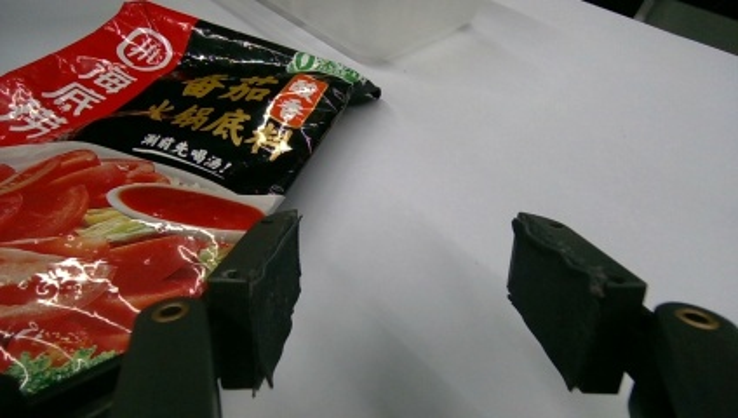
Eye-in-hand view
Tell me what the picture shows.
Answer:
It shows a shiny packet of tomato hot pot base on a white surface, seen between and beside the two black jaws of a gripper.
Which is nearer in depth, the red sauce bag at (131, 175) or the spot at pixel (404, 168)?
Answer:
The red sauce bag at (131, 175)
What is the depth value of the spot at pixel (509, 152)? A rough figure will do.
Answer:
212 millimeters
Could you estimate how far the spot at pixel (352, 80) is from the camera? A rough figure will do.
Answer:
191 millimeters
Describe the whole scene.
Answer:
A red and black packet with Chinese writing and pictures of tomato slices lies on the left of a white surface. Two black gripper jaws reach in from the lower part of the view with nothing between them. A pale, translucent container is partly visible at the top edge.
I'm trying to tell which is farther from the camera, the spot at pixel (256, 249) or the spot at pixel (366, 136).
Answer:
The spot at pixel (366, 136)
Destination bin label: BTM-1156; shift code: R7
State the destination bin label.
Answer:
The destination bin label is BTM-1156.
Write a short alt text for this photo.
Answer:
An open black gripper over a white surface beside a red and black food packet with Chinese text.
